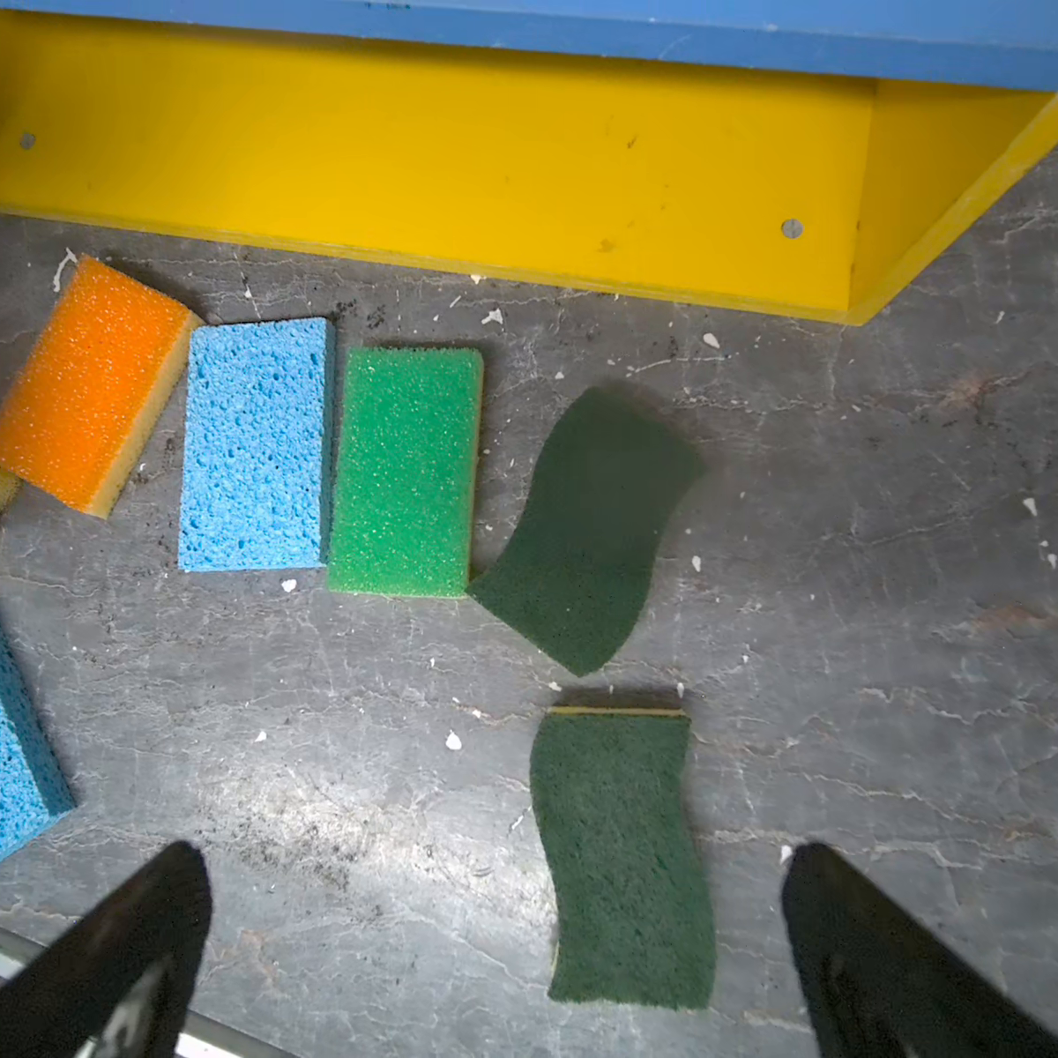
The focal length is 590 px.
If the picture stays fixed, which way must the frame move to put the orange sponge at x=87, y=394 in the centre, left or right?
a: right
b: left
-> b: left
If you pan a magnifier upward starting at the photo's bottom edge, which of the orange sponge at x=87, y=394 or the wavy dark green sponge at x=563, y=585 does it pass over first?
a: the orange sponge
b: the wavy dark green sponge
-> b: the wavy dark green sponge
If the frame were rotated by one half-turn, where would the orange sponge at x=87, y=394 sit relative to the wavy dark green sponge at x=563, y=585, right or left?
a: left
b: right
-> b: right
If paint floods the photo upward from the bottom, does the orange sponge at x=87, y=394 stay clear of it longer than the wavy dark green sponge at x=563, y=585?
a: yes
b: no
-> a: yes
